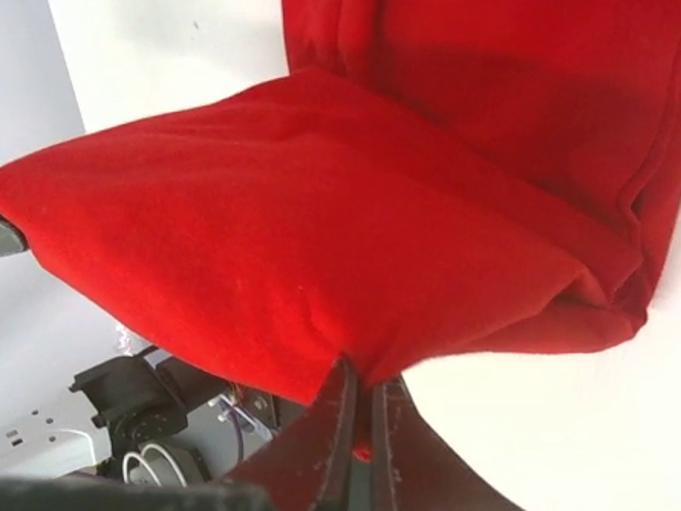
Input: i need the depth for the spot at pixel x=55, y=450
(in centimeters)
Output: 52 centimetres
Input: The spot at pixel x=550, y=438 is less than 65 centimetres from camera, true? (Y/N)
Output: Y
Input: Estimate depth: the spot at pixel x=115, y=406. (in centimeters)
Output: 56 centimetres
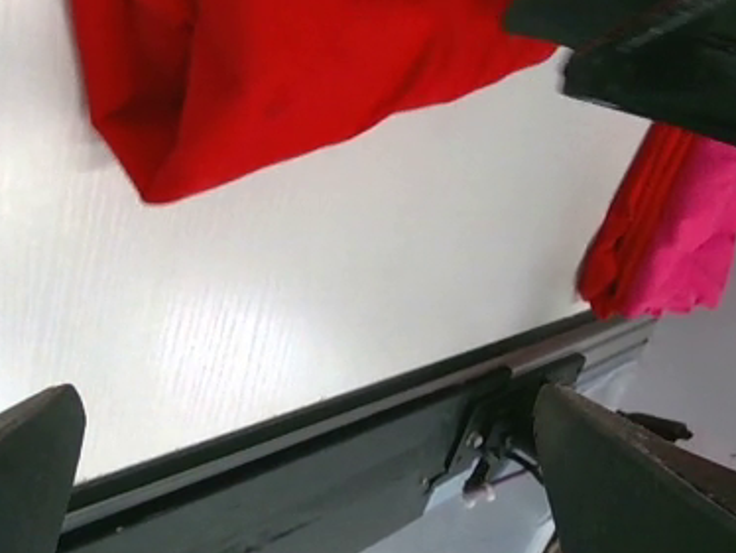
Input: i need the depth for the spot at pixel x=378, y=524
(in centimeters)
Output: 58 centimetres
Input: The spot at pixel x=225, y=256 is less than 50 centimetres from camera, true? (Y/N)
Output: Y
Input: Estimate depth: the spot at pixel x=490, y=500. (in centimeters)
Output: 76 centimetres
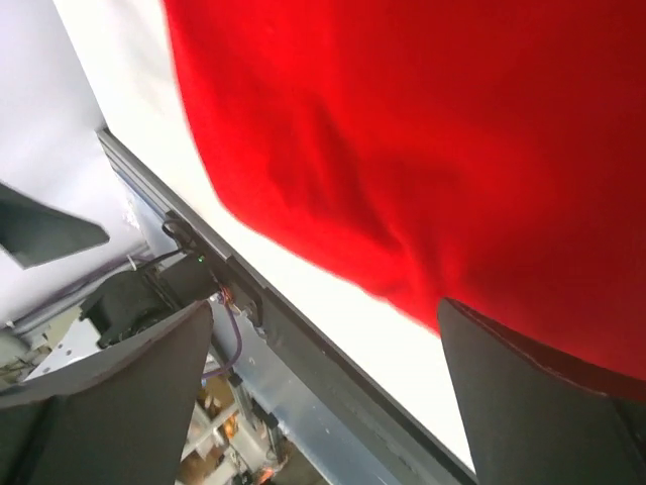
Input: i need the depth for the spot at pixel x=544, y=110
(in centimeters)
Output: 12 centimetres
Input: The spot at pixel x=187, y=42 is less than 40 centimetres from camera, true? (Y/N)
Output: Y
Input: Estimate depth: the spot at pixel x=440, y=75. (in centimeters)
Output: 13 centimetres
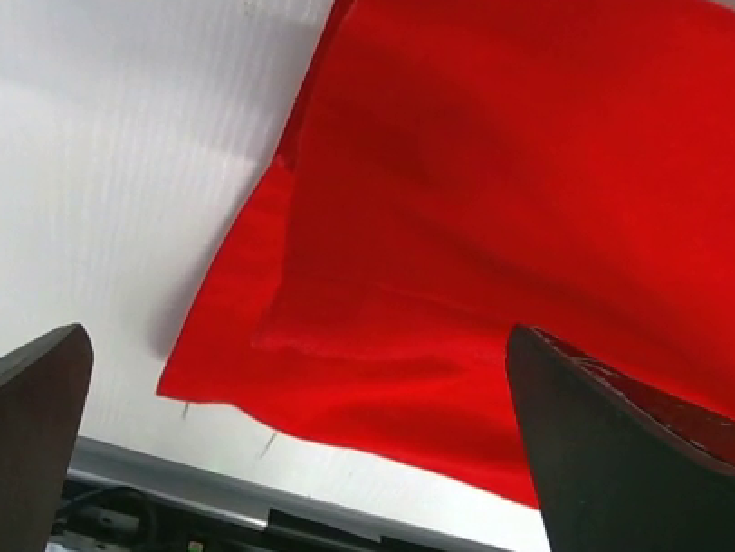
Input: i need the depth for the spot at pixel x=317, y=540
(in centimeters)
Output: 39 centimetres
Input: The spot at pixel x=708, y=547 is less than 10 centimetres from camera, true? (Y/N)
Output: Y
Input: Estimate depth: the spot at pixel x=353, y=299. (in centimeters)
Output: 22 centimetres
